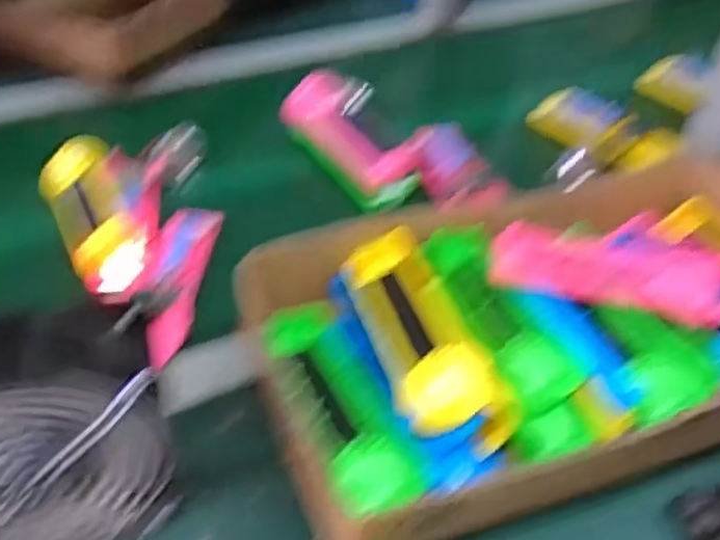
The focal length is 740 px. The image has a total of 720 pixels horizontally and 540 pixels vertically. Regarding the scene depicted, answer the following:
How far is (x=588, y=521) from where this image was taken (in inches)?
18.12

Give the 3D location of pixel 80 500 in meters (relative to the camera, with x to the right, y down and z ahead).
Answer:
(-0.148, 0.122, 0.383)

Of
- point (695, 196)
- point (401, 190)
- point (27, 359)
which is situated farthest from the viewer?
point (401, 190)

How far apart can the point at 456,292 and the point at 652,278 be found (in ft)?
0.455

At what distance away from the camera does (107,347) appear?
0.370 m

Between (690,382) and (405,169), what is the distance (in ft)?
1.065

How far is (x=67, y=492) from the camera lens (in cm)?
37.5

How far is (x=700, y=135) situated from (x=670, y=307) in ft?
0.749

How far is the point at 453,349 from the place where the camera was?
0.479 meters

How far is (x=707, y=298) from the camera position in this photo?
522 millimetres

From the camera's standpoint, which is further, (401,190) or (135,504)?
(401,190)

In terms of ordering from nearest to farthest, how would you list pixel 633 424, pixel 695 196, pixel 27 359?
pixel 27 359 < pixel 633 424 < pixel 695 196

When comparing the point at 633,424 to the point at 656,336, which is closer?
the point at 633,424

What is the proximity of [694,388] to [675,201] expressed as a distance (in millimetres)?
219

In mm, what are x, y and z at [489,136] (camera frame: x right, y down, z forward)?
(205, -212, 1182)

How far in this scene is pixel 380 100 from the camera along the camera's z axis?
122.3cm

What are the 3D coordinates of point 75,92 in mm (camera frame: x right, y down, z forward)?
(-291, -181, 737)

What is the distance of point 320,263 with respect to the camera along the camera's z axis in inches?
20.67

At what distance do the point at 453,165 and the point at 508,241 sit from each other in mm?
199

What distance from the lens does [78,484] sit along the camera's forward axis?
1.230ft

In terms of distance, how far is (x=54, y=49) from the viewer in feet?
2.509

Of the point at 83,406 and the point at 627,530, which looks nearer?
the point at 83,406

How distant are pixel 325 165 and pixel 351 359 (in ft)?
0.984
